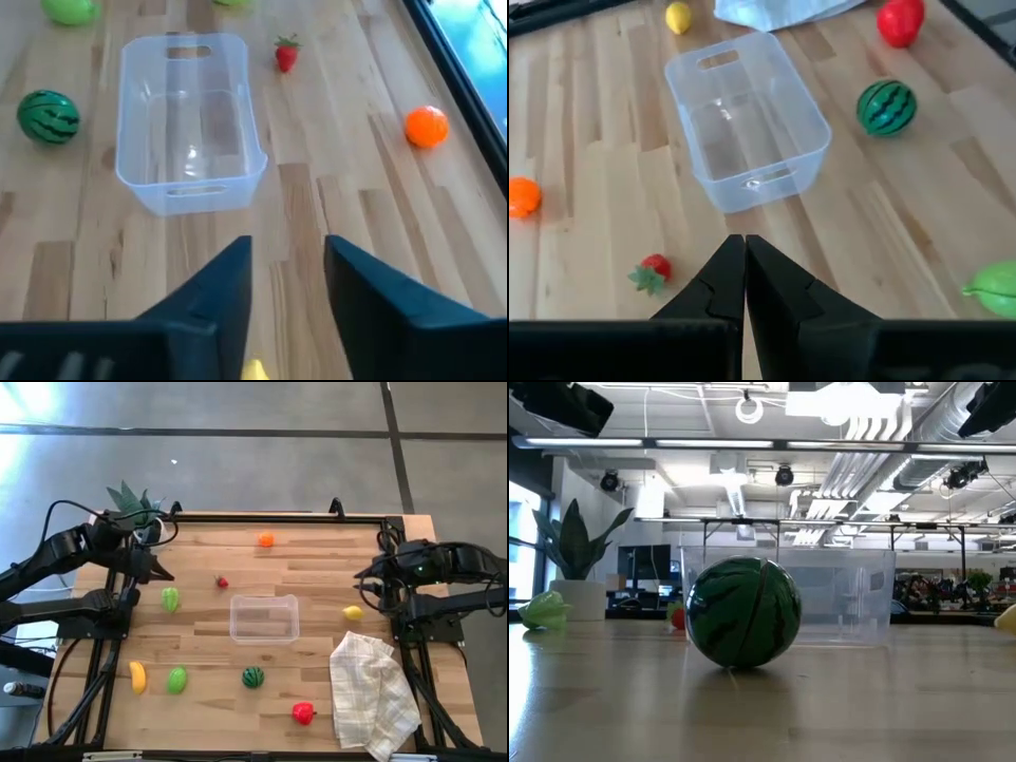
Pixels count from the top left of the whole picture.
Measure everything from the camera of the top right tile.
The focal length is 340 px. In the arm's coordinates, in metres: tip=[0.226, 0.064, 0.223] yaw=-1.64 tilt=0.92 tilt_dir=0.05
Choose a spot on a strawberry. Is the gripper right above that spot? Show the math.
Strawberry: at (654, 271)
Spot straight below the gripper: (773, 353)
Offset right in the picture ≈ -0.110 m
Offset up in the picture ≈ 0.074 m
Picture right, in the arm's axes = (cos(yaw), sin(yaw)) = (cos(-1.64), sin(-1.64)) = (-0.069, -0.998)
Picture up, in the arm's axes = (-sin(yaw), cos(yaw)) = (0.998, -0.069)
Move = offset right × picture right + offset up × picture up = -0.110 × (-0.069, -0.998) + 0.074 × (0.998, -0.069) = (0.081, 0.105) m
Target = tip + move = (0.226, 0.064) + (0.081, 0.105) = (0.307, 0.169) m
Distance to move = √(0.081² + 0.105²) = 0.133 m
Lined up (within 0.02 m)? 0.133 ≥ 0.02, so no
